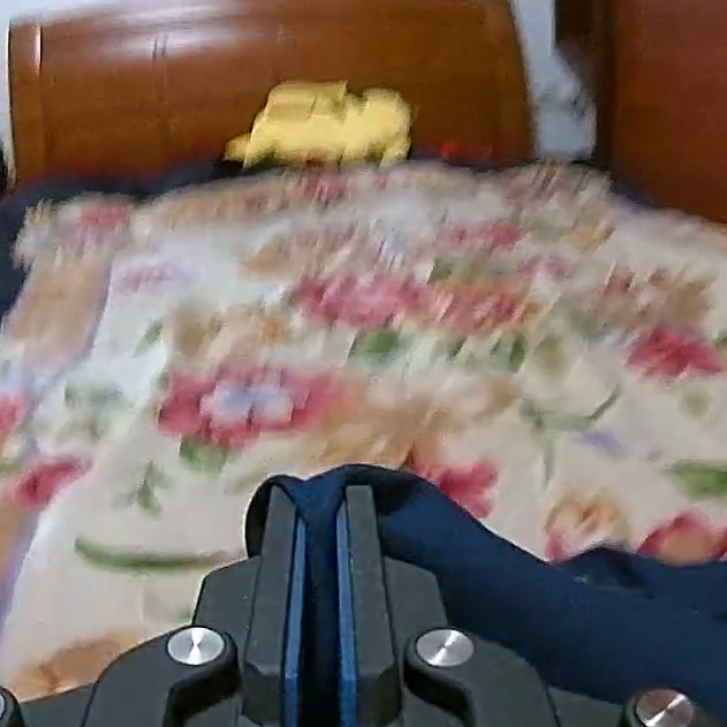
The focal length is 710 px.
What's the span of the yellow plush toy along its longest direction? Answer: 0.36 metres
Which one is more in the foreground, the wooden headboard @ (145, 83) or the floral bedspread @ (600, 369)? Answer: The floral bedspread
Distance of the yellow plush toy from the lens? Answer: 1.58 metres
